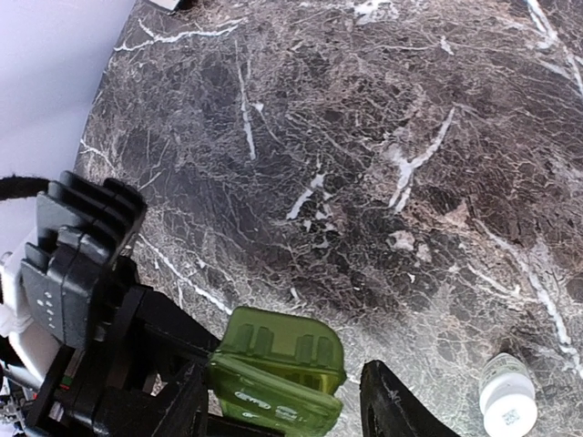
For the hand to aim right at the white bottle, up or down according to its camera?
Down
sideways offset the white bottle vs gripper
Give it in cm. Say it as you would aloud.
Ten centimetres right
